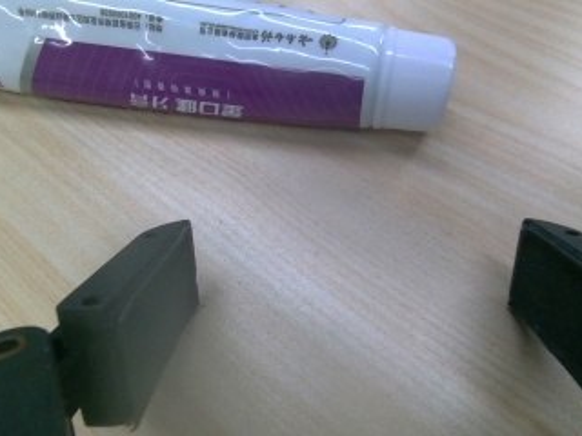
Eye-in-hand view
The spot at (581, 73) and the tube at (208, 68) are 131 millimetres apart.
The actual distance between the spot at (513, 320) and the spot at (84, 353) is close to 100 millimetres.
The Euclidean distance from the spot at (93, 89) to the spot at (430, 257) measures 117 millimetres.
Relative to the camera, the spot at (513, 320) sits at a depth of 102 millimetres.
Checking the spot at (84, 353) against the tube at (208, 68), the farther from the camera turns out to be the tube at (208, 68).
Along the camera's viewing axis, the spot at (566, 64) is 138 millimetres out.
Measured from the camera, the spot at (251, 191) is 121 millimetres away.
